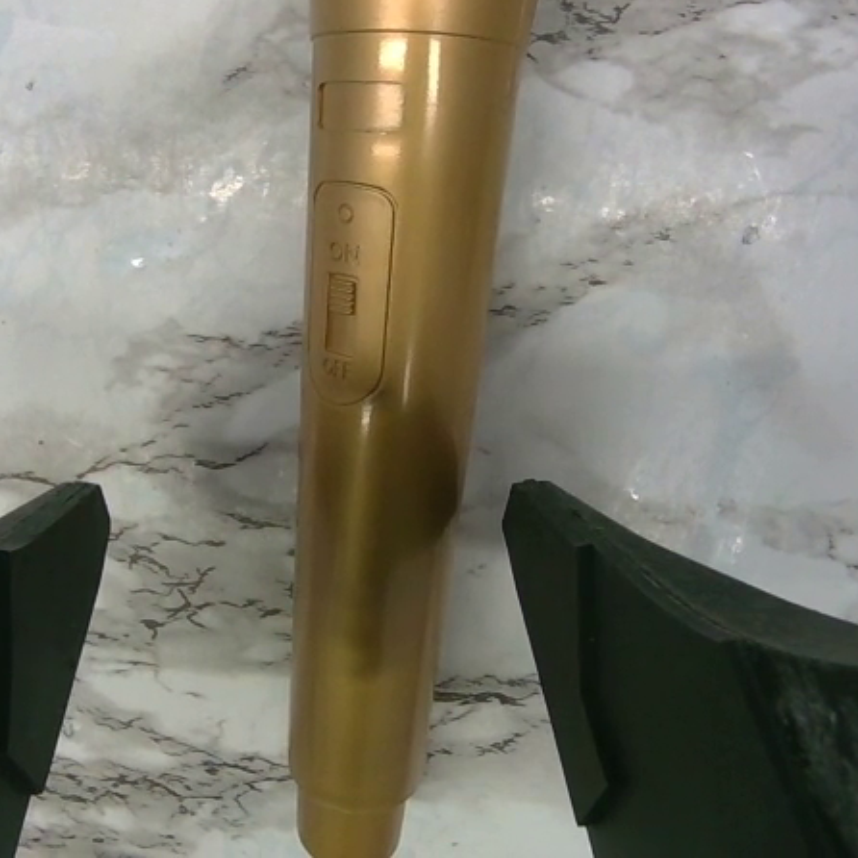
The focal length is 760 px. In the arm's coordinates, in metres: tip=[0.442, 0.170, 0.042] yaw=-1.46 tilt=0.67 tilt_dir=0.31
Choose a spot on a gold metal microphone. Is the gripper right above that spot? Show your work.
Gold metal microphone: at (422, 16)
Going straight down, the gripper lands at: (305, 500)
Error right in the image ≈ 0.023 m
Error up in the image ≈ 0.082 m
Image right, in the arm's axes = (cos(yaw), sin(yaw)) = (cos(-1.46), sin(-1.46)) = (0.111, -0.994)
Image up, in the arm's axes = (-sin(yaw), cos(yaw)) = (0.994, 0.111)
Move = error right × image right + error up × image up = 0.023 × (0.111, -0.994) + 0.082 × (0.994, 0.111) = (0.084, -0.014) m
Goal = tip + move = (0.442, 0.170) + (0.084, -0.014) = (0.526, 0.156) m
Length of the move = √(0.084² + (-0.014)²) = 0.085 m
Lined up (within 0.02 m)? 0.085 ≥ 0.02, so no
